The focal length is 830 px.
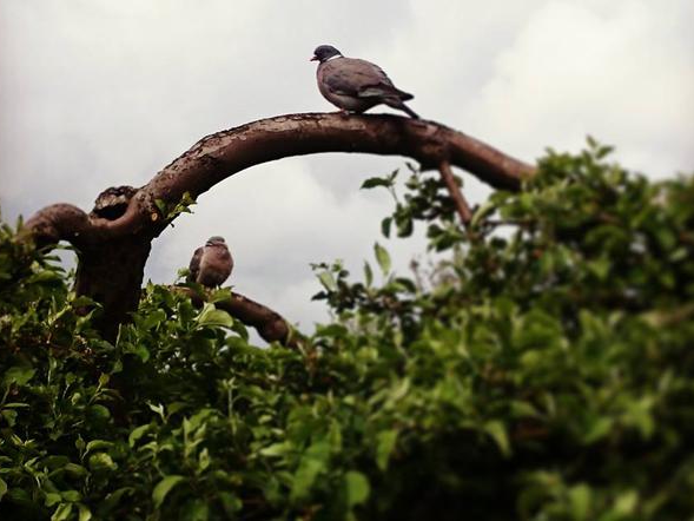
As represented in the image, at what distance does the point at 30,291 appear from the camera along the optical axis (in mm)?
3454

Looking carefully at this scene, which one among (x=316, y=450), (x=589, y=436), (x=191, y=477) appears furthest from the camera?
(x=191, y=477)

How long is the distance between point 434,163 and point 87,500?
229 centimetres

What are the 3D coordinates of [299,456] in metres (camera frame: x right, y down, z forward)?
(-0.14, 0.59, 2.50)

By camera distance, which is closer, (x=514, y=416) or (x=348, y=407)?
(x=514, y=416)

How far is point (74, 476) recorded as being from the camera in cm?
412

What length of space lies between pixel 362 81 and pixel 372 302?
1526 millimetres

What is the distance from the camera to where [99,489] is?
3.90 meters

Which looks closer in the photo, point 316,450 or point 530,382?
point 530,382

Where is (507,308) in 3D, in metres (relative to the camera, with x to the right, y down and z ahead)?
(0.43, 0.13, 2.20)

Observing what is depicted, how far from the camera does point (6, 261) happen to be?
3225 millimetres

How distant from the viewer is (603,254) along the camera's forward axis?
6.93ft

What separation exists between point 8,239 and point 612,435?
2.42 meters

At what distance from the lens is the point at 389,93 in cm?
369

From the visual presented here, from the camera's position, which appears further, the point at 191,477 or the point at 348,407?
the point at 191,477

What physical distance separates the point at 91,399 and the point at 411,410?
8.16 ft

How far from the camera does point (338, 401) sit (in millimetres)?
2557

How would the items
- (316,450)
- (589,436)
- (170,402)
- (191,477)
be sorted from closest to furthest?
(589,436), (316,450), (191,477), (170,402)

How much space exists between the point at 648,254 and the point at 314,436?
3.60ft

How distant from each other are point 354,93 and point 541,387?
231 centimetres

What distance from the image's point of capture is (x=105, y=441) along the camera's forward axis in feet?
13.1

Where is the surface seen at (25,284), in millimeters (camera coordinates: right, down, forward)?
(-1338, 100, 3460)

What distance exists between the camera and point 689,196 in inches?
77.9
